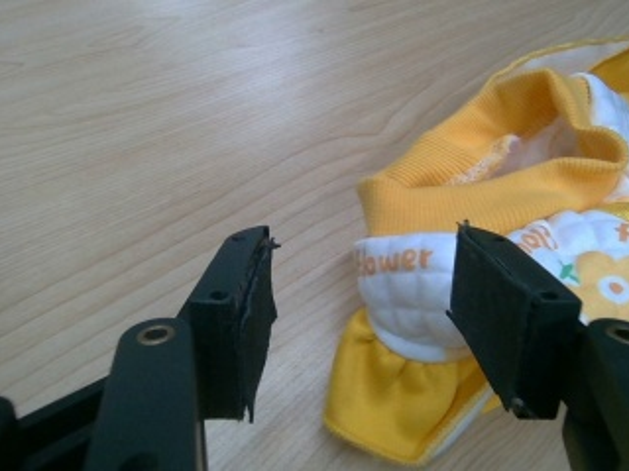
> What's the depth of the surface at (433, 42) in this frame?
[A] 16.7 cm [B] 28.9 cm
B
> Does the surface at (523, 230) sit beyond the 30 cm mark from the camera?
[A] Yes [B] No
B
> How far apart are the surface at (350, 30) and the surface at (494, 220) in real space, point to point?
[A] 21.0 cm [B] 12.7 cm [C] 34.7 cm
A
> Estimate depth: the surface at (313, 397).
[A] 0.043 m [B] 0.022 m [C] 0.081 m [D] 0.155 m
D
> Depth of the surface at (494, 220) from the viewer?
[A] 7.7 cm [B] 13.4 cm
B
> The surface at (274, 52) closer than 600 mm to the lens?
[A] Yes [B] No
A
